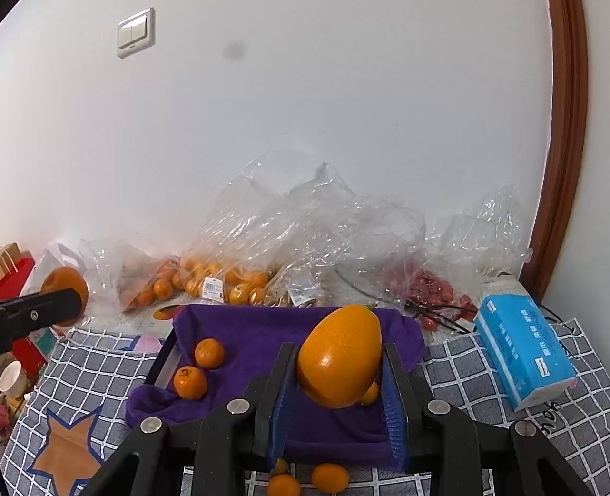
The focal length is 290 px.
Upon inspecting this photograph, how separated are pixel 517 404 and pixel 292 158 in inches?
19.04

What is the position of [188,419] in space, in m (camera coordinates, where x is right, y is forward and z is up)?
(-0.145, 0.287, -0.198)

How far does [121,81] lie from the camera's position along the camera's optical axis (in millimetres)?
418

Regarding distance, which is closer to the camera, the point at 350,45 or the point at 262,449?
the point at 262,449

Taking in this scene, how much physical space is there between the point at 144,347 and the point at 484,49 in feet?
2.445

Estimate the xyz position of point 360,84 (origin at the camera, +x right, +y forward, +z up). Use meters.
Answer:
(0.080, 0.411, 0.262)

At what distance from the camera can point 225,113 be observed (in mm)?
449

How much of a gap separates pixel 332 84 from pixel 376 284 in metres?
0.320

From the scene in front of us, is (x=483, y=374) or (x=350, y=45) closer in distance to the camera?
(x=483, y=374)

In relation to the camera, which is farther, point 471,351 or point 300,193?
point 300,193

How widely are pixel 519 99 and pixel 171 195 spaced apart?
0.673 metres

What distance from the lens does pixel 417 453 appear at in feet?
0.181

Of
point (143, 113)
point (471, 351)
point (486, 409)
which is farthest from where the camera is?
point (143, 113)

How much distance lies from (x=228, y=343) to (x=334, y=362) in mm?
343

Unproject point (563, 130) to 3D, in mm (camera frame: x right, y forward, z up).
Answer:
(453, 345, 234)

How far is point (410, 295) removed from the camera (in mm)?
416

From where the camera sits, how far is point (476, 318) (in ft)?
1.166

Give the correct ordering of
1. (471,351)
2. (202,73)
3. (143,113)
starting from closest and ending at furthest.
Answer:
1. (471,351)
2. (202,73)
3. (143,113)

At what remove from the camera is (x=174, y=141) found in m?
0.476

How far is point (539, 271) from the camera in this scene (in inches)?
18.81

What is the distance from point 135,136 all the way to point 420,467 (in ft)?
2.020

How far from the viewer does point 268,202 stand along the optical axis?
45.5 cm

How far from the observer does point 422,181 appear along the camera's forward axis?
0.471 m
